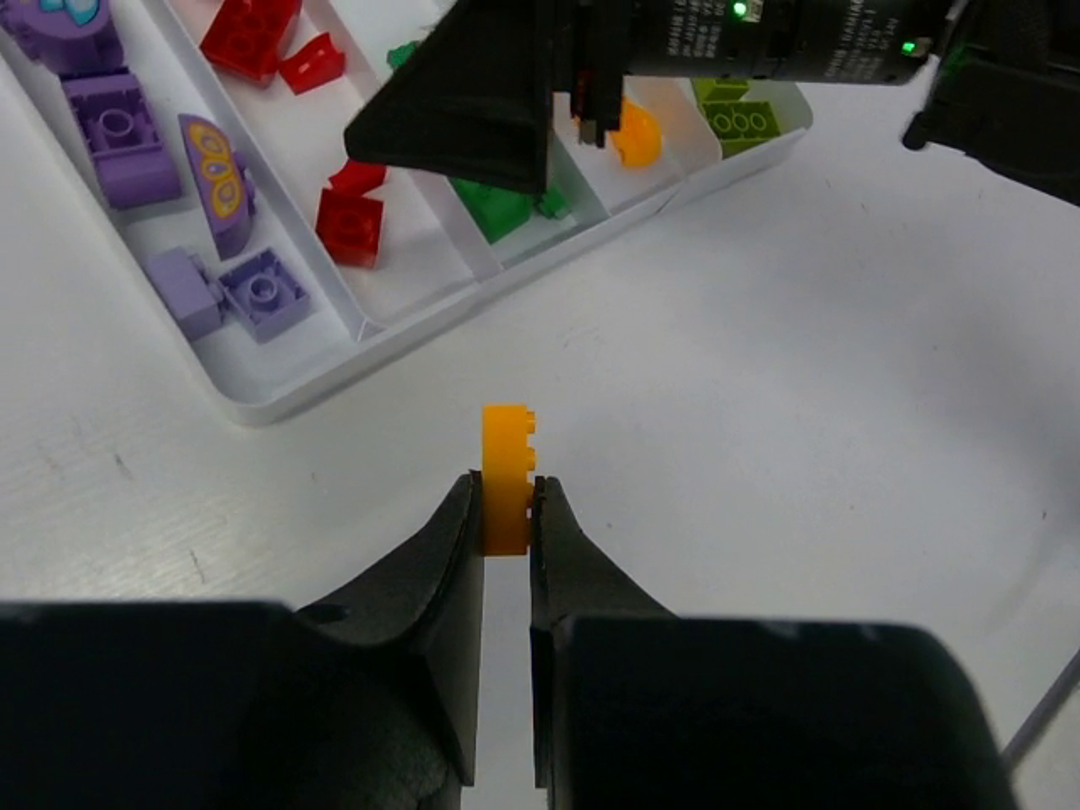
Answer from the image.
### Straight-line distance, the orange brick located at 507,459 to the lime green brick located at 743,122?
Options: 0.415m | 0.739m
0.415m

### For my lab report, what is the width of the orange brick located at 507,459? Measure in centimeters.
1.0cm

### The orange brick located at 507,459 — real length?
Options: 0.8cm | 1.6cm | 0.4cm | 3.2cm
3.2cm

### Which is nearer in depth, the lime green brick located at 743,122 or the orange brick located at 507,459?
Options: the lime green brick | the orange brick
the orange brick

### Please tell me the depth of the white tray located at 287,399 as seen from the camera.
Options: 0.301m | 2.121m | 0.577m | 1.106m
0.301m

